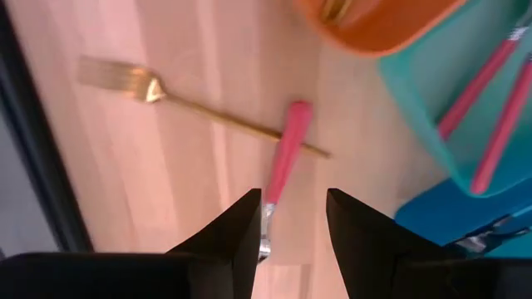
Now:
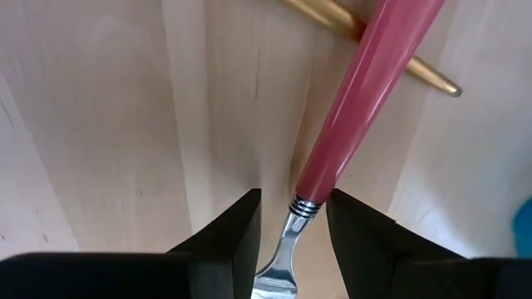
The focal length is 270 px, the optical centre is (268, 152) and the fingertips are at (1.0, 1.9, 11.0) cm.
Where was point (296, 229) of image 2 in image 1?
[268, 215]
